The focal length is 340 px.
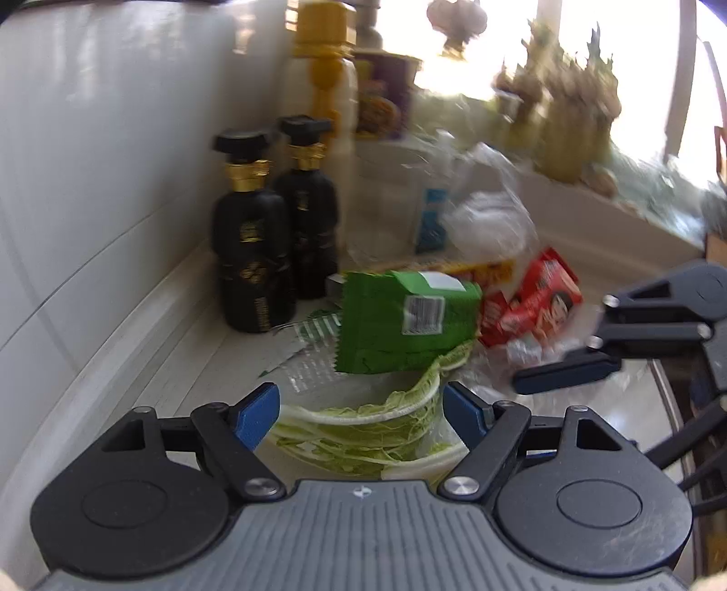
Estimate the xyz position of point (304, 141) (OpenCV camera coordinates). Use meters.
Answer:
(-0.040, -0.108, 0.196)

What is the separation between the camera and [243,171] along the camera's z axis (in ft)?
0.575

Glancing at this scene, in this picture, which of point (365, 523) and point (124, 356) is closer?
point (365, 523)

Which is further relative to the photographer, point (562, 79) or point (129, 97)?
point (562, 79)

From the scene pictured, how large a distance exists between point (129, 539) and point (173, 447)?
0.150ft

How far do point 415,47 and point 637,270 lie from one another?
1.174 feet

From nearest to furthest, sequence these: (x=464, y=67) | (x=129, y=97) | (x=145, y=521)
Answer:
(x=145, y=521) < (x=129, y=97) < (x=464, y=67)

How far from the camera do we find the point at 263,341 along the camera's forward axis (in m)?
0.230

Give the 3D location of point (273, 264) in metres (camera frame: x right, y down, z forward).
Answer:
(-0.060, -0.028, 0.209)

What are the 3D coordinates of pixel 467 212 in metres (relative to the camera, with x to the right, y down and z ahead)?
(0.076, -0.071, 0.235)

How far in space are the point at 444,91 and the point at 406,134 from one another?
0.064m

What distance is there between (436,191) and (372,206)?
73mm

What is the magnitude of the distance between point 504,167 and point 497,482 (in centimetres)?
22.5

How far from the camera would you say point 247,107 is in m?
0.228

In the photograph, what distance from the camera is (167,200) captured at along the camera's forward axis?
175mm

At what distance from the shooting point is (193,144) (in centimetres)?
18.4

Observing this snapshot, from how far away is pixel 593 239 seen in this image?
30.2 cm

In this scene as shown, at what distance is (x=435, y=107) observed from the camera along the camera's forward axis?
0.952ft

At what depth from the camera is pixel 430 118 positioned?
29.7 cm

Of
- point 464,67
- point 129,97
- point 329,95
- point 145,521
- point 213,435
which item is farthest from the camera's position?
point 464,67

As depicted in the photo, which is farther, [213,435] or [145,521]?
[213,435]

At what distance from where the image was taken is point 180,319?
0.642ft

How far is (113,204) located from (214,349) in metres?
0.125
